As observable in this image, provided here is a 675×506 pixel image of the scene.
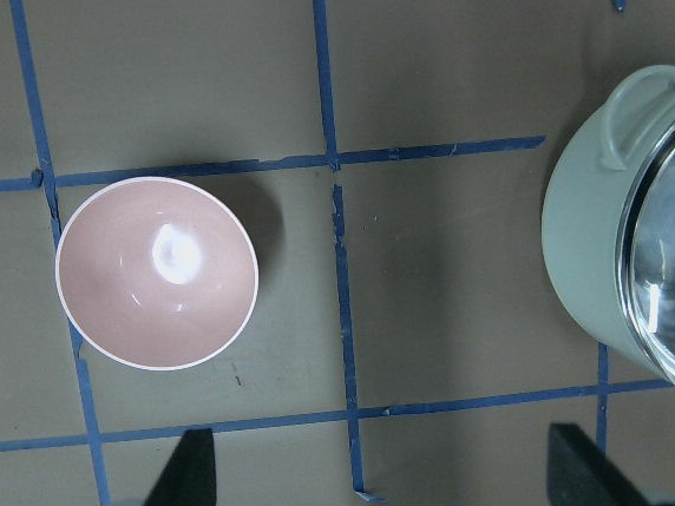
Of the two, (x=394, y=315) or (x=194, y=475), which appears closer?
(x=194, y=475)

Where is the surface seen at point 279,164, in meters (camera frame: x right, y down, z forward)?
(-0.049, -0.075, 0.460)

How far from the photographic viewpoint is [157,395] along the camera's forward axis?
0.498 meters

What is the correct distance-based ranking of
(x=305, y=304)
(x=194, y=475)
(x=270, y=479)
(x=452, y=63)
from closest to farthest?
(x=194, y=475), (x=452, y=63), (x=305, y=304), (x=270, y=479)

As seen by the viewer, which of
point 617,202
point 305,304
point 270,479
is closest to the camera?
point 617,202

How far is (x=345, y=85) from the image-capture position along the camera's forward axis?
448mm

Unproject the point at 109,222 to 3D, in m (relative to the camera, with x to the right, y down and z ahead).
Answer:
(-0.179, -0.024, 0.427)

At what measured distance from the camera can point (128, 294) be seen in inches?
18.03

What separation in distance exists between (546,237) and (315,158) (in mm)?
206

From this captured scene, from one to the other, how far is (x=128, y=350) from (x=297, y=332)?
0.143 m

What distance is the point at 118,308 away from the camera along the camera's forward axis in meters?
0.447

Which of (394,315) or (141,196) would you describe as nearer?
(141,196)

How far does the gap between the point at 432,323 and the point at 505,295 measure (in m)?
0.071

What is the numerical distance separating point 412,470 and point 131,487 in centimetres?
26.5

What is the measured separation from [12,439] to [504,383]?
455mm

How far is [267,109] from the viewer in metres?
0.449

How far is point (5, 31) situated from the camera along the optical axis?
426 mm

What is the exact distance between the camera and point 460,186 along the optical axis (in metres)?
0.471

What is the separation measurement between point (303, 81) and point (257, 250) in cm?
14.7

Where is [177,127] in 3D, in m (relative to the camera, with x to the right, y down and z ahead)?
(-0.132, -0.103, 0.449)

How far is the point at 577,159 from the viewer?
1.382ft

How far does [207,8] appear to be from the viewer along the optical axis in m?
0.430

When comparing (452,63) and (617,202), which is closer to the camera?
(617,202)
